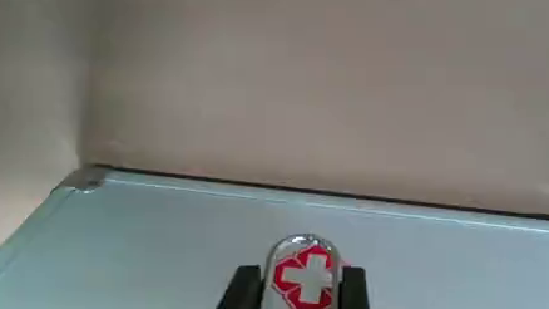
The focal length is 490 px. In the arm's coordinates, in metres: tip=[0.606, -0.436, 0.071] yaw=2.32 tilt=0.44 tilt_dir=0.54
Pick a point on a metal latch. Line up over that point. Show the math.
Metal latch: at (306, 280)
Spot straight below the gripper: (302, 293)
Offset right in the image ≈ 0.000 m
Offset up in the image ≈ -0.003 m
Image right, in the arm's axes = (cos(yaw), sin(yaw)) = (cos(2.32), sin(2.32)) = (-0.681, 0.732)
Image up, in the arm's axes = (-sin(yaw), cos(yaw)) = (-0.732, -0.681)
Move = offset right × image right + offset up × image up = 0.000 × (-0.681, 0.732) + (-0.003) × (-0.732, -0.681) = (0.002, 0.002) m
New position = tip + move = (0.606, -0.436) + (0.002, 0.002) = (0.608, -0.434) m
Distance to move = √(0.002² + 0.002²) = 0.003 m
Lined up to begin with (within 0.02 m)? 0.003 < 0.02, so yes
